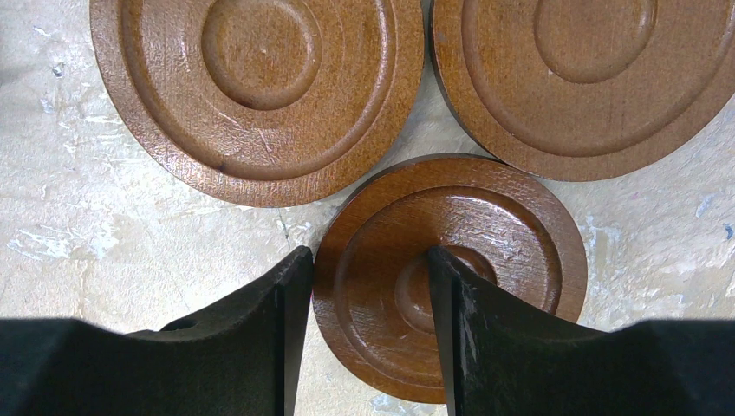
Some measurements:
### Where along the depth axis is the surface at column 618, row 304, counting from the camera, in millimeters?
Roughly 164 millimeters.

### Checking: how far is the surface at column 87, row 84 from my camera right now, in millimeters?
It's 136 millimeters away.

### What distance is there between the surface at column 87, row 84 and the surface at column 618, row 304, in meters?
They're about 0.231 meters apart.

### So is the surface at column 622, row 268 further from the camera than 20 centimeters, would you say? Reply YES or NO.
NO

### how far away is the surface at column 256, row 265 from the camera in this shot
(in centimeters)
Maybe 15.8 centimeters.

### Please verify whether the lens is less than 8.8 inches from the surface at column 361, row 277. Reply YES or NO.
YES

